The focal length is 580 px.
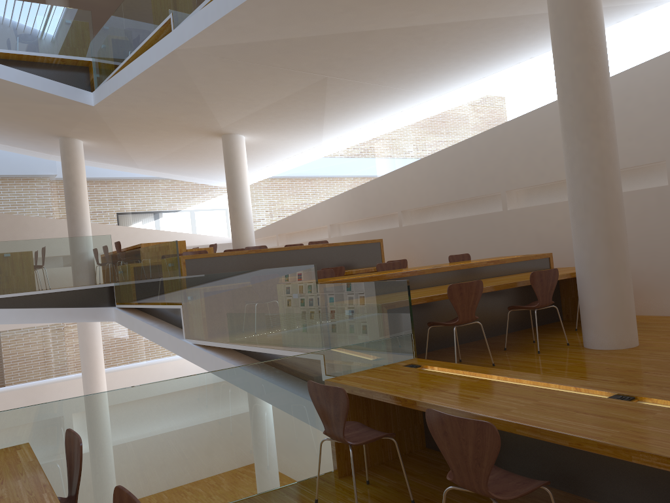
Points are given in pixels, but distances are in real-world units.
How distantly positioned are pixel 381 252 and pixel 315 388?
5.88 m

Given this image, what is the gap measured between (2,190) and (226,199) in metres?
5.14

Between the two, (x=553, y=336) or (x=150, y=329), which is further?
(x=150, y=329)

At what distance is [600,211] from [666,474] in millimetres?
2611

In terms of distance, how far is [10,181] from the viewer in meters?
12.6

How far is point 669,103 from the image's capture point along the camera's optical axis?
6.01m

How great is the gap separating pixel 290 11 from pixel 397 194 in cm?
453

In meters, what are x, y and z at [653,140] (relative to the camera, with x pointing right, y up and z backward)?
(3.39, 1.18, -6.17)

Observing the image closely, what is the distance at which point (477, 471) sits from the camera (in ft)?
7.30

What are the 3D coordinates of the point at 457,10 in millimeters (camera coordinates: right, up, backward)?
(1244, 2438, -5883)

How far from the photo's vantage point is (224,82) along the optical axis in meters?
7.86

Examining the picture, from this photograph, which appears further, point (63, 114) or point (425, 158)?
point (63, 114)

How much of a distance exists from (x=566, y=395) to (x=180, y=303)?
18.2 ft

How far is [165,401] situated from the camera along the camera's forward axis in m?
3.21

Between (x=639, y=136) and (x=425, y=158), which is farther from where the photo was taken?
(x=425, y=158)

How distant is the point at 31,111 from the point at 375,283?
8172mm

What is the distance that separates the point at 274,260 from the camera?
7.90 metres

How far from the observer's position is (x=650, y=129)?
6.19 m

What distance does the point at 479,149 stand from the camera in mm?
8168

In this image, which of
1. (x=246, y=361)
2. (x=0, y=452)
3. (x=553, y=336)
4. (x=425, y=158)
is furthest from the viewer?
(x=425, y=158)

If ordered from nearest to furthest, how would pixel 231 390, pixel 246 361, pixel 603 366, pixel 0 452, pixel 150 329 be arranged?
pixel 0 452, pixel 231 390, pixel 603 366, pixel 246 361, pixel 150 329

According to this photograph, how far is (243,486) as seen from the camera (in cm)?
340

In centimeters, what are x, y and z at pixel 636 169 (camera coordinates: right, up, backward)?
(341, 92, -657)
